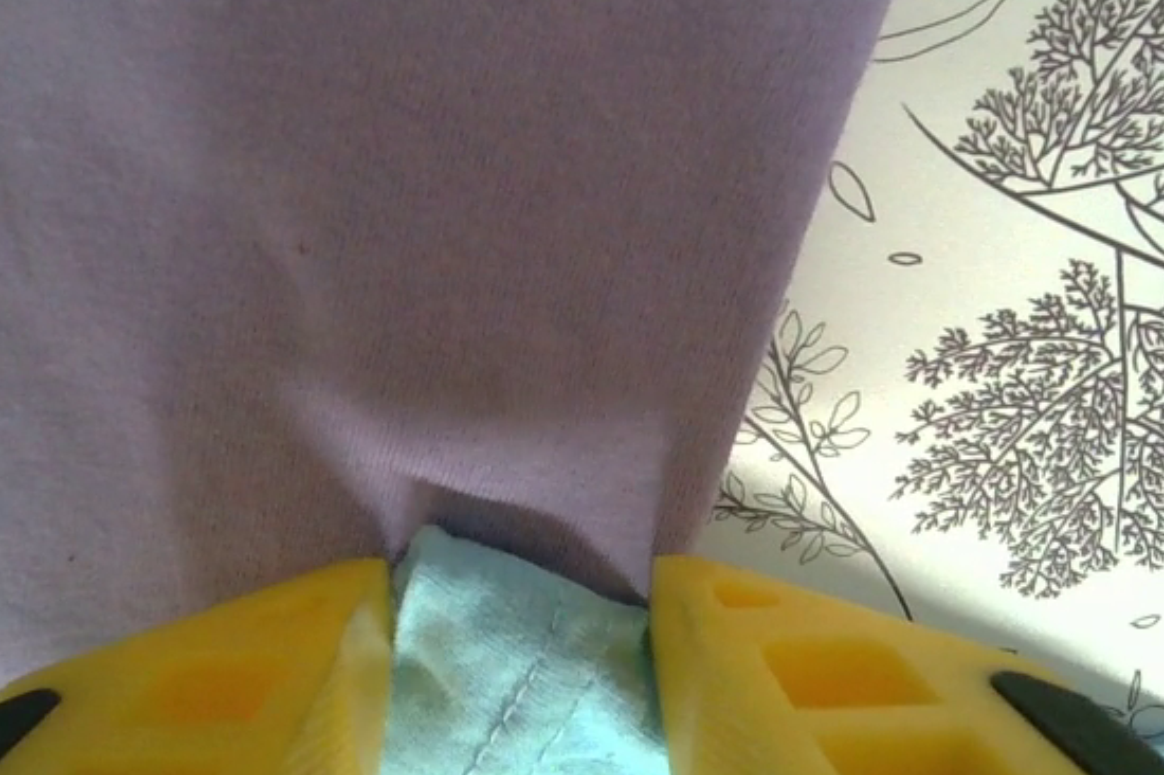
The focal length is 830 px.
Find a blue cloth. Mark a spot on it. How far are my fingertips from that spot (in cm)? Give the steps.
Where the fingertips would meet: at (522, 593), depth ~ 9.4 cm
Blue cloth: at (521, 676), depth ~ 8.4 cm
Ahead = object depth - fingertip depth = 8.4 - 9.4 = -1.0 cm
Right of the fingertips ~ 0.0 cm
Down from the fingertips ~ 0.5 cm
Straight-line distance = sqrt(ahead**2 + right**2 + down**2) = sqrt((-1.0)**2 + 0.0**2 + 0.5**2) = 1.1 cm
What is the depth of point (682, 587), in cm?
8.0
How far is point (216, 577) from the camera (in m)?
0.09
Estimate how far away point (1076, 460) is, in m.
0.11
